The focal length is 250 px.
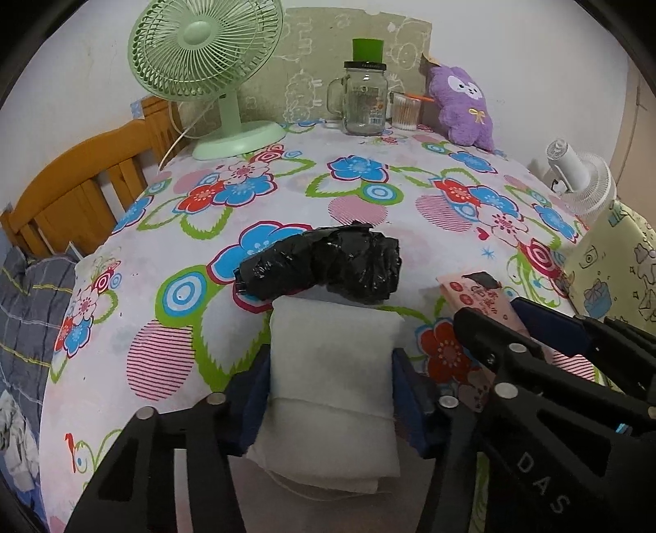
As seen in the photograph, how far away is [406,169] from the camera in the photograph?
0.29 metres

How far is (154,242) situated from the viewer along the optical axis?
200mm

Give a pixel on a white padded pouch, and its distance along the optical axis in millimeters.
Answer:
(330,361), 107 millimeters

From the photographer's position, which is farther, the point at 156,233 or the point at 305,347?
the point at 156,233

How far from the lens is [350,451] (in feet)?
0.28

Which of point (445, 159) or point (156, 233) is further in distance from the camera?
point (445, 159)

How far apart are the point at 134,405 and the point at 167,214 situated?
0.21m

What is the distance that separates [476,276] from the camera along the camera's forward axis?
0.447 feet

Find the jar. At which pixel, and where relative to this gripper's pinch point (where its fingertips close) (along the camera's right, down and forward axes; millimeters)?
[365,103], offset (57, -338, 203)

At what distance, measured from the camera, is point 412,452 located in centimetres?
9.7

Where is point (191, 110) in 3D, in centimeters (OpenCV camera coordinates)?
(-29.9, -37.9, 38.1)

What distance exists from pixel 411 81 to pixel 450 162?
0.28 metres

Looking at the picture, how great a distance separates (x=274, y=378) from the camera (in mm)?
102

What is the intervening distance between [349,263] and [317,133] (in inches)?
14.15

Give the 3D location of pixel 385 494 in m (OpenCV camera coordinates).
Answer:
(0.025, 0.095, 0.084)

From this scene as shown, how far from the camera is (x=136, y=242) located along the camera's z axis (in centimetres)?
20.1

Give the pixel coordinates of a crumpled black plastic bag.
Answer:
(328, 263)

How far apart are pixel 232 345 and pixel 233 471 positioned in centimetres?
7.2

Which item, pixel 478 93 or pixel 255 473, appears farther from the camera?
pixel 478 93

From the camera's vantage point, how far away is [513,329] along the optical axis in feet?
0.35
